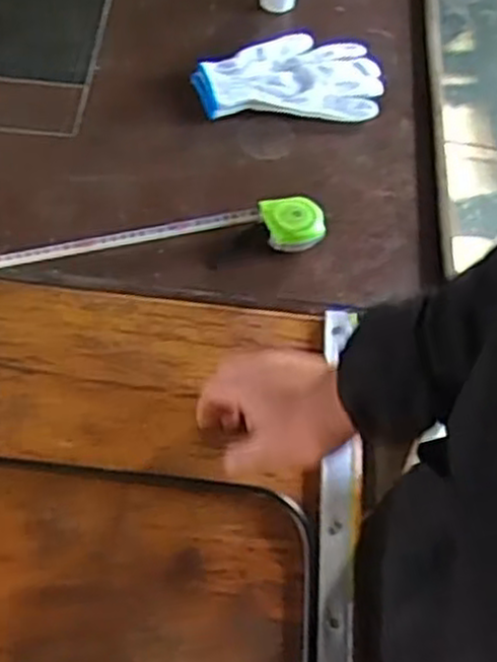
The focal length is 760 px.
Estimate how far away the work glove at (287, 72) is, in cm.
90.2
